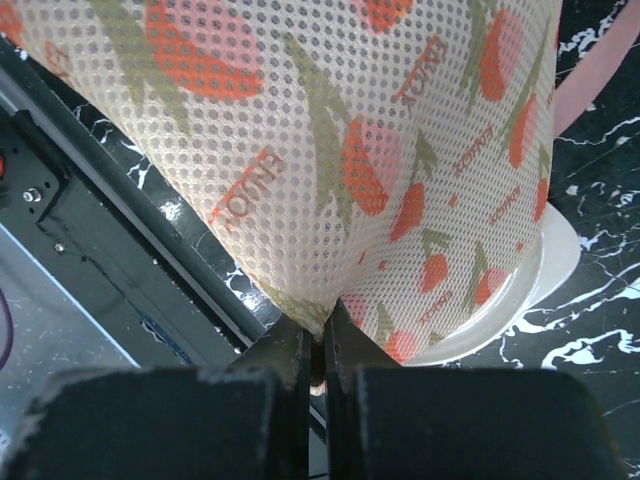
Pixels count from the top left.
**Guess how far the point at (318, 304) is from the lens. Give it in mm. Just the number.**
100

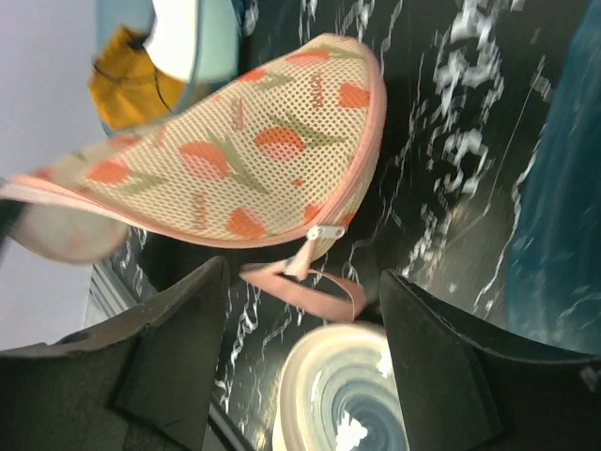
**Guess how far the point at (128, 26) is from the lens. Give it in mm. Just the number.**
513

